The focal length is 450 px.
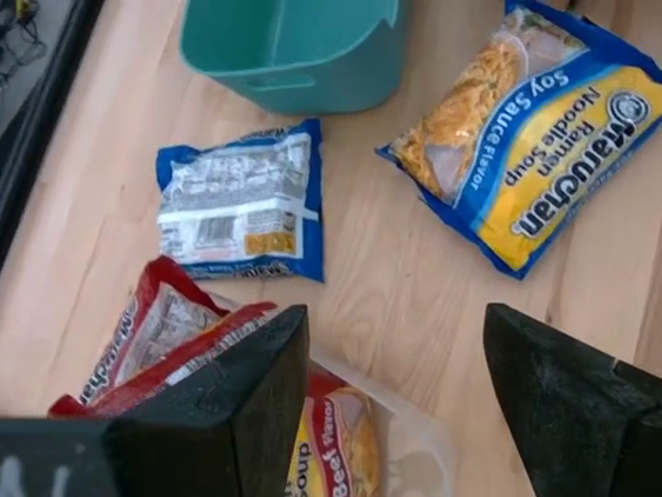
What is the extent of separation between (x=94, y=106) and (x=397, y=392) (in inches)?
16.07

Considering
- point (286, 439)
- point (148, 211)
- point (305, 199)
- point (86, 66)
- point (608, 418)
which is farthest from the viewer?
point (86, 66)

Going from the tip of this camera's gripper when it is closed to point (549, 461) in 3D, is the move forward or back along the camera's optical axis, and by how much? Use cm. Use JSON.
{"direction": "back", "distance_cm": 3.3}

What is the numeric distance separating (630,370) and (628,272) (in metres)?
0.202

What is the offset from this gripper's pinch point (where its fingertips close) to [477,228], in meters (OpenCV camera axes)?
(0.067, -0.032, 0.141)

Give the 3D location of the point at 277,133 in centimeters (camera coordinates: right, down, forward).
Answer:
(-3.9, -8.6, 33.7)

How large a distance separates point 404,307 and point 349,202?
3.34 inches

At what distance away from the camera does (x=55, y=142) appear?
47.4cm

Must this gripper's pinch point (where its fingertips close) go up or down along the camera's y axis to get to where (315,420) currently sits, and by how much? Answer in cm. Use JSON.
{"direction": "down", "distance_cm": 6.3}

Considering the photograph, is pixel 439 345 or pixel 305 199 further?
pixel 305 199

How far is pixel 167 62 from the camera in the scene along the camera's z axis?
1.418 feet

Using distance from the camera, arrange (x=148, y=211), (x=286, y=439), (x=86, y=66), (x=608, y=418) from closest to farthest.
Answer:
(x=608, y=418), (x=286, y=439), (x=148, y=211), (x=86, y=66)

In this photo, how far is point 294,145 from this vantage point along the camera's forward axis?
1.050 ft

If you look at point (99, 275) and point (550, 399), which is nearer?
point (550, 399)

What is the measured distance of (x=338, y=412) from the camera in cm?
22.5

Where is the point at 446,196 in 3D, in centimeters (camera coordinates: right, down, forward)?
(6.7, -3.0, 25.8)

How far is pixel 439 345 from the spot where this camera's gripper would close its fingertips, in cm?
17.0

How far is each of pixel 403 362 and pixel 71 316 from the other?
0.994 feet

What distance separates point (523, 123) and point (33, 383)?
1.454 feet

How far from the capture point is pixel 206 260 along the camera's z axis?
319mm

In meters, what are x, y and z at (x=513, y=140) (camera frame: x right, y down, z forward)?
(0.101, -0.060, 0.241)

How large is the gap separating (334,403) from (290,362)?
15.0 centimetres

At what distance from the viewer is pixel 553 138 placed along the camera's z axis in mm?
235

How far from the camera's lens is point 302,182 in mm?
314

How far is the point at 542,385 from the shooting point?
3.03 inches

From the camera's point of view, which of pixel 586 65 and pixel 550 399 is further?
pixel 586 65

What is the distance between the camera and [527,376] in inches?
3.23
